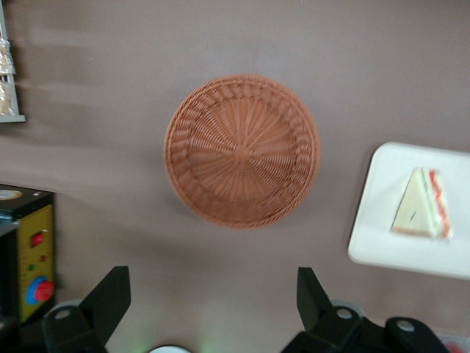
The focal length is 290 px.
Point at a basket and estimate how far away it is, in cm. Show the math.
Location: (242, 151)
Edges: (164, 151), (319, 151)
Span in pixels = 319 - 164 = 155 px
True span ≈ 29.0 cm
Distance from the camera = focal length · true span / span in pixels = 290 · 29.0 / 155 = 54.3 cm
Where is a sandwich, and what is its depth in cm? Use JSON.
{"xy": [422, 213], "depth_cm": 57.6}
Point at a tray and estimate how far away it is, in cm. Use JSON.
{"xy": [382, 221], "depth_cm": 61.4}
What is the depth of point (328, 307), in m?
0.11
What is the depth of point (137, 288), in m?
0.68
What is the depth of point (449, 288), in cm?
64.9
